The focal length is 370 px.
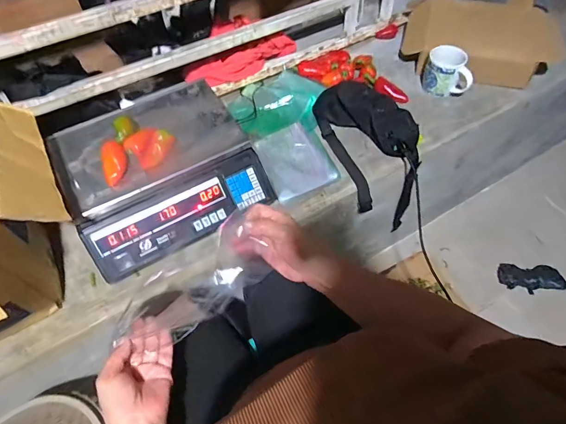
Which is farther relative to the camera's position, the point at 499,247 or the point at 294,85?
the point at 499,247

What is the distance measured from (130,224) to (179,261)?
0.354 ft

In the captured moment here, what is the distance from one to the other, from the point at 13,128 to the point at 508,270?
3.997 ft

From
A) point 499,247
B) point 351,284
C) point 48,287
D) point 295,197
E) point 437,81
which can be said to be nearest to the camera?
point 351,284

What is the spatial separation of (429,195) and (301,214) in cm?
51.9

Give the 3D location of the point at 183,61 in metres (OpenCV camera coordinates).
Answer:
(-0.213, -0.324, 0.798)

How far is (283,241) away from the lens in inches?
17.16

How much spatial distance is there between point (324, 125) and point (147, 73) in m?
0.389

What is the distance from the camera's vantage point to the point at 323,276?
0.452 meters

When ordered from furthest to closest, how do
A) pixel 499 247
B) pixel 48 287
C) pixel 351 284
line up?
1. pixel 499 247
2. pixel 48 287
3. pixel 351 284

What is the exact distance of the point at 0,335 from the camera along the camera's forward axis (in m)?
0.597

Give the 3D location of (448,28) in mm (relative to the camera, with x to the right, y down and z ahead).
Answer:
(449, -495, 998)

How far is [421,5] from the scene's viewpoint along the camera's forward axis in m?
0.934

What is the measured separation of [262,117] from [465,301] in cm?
77.0

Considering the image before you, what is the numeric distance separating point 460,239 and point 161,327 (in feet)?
3.122

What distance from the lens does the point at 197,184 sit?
67.1cm

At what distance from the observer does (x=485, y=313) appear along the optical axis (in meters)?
1.032

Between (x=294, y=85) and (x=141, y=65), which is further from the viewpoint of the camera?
(x=294, y=85)

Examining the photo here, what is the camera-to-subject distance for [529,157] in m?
1.217

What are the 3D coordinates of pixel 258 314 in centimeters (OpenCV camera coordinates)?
(-4.0, 17.2, 62.0)

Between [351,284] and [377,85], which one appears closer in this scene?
[351,284]

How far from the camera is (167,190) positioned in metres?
0.652

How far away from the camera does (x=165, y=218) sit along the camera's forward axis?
0.655m
